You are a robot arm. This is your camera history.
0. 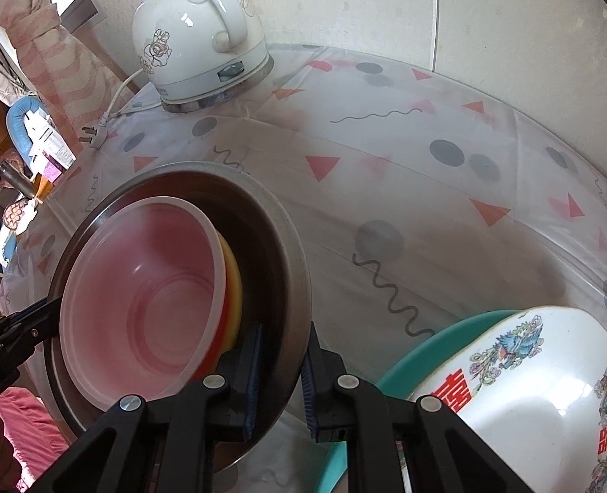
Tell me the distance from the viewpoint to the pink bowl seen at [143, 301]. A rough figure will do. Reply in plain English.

The camera sees the pink bowl seen at [143, 301] at a depth of 16 cm.

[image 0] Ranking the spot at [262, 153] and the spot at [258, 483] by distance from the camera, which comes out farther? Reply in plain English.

Out of the spot at [262, 153] and the spot at [258, 483], the one further from the camera is the spot at [262, 153].

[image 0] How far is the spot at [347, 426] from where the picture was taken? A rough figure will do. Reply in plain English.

Along the camera's viewing axis, the spot at [347, 426] is 6 cm out.

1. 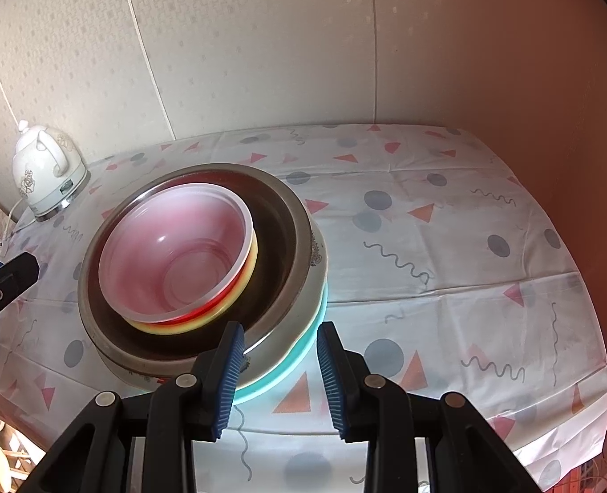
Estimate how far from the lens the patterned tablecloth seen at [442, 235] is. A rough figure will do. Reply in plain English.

The distance from the camera to the patterned tablecloth seen at [442, 235] is 26 cm.

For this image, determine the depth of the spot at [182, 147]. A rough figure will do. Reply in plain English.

The camera sees the spot at [182, 147] at a depth of 43 cm.

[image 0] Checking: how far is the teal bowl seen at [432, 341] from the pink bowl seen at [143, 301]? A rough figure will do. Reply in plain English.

In the real scene, the teal bowl seen at [432, 341] and the pink bowl seen at [143, 301] are separated by 18 cm, point to point.

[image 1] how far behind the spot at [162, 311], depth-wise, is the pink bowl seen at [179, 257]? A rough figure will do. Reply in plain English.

How much farther the pink bowl seen at [179, 257] is than the spot at [162, 311] from the camera: 4 cm.

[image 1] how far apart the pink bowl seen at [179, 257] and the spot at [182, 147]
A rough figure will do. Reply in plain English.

A straight line from the pink bowl seen at [179, 257] to the spot at [182, 147] would be 31 cm long.

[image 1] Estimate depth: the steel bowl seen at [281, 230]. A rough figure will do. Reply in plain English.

The depth at the steel bowl seen at [281, 230] is 18 cm.

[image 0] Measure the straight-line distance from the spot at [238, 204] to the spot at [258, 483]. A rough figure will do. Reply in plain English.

Measured point to point, the spot at [238, 204] and the spot at [258, 483] are 16 cm apart.

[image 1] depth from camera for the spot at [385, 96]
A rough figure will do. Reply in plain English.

In camera coordinates, the spot at [385, 96] has a depth of 45 cm.

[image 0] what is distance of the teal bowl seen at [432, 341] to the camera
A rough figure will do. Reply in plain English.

Relative to the camera, the teal bowl seen at [432, 341] sits at a depth of 13 cm.

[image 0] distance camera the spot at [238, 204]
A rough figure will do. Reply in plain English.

The spot at [238, 204] has a depth from the camera of 14 cm.

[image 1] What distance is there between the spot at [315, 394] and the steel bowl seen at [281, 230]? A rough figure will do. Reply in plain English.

The steel bowl seen at [281, 230] lies at a distance from the spot at [315, 394] of about 12 cm.

